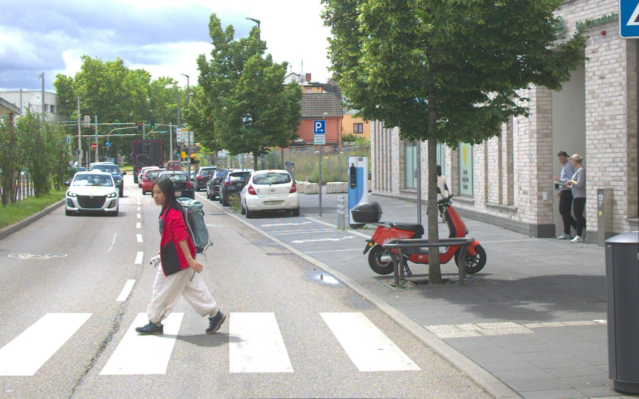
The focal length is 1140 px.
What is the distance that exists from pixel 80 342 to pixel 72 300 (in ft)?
11.6

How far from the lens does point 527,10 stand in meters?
14.1

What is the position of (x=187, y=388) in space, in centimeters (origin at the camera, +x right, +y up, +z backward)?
(-94, -139, -828)

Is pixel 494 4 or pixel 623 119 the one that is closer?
pixel 494 4

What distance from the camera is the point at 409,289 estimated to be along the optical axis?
49.0 feet

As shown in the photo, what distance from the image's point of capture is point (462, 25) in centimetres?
1383

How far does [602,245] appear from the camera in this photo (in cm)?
2104

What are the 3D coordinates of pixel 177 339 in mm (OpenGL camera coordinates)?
(-1329, -1370, -10869)

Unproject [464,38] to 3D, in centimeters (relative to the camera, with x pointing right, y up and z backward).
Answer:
(185, 197, -1436)

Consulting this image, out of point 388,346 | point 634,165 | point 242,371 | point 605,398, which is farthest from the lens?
point 634,165

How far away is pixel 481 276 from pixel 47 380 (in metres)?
8.94

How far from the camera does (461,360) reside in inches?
365

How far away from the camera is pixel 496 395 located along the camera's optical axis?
7.97 metres

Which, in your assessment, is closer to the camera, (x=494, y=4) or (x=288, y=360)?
(x=288, y=360)

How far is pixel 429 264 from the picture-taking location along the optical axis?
1655 centimetres

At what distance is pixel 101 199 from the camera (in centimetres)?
3730

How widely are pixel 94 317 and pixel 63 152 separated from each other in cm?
3997

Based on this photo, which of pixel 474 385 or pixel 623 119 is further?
pixel 623 119

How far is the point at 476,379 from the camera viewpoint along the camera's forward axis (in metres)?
8.61

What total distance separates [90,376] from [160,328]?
2.10m

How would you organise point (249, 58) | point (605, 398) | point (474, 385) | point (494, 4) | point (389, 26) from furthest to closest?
point (249, 58) → point (494, 4) → point (389, 26) → point (474, 385) → point (605, 398)

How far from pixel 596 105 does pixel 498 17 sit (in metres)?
7.70

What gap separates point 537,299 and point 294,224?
61.3 feet
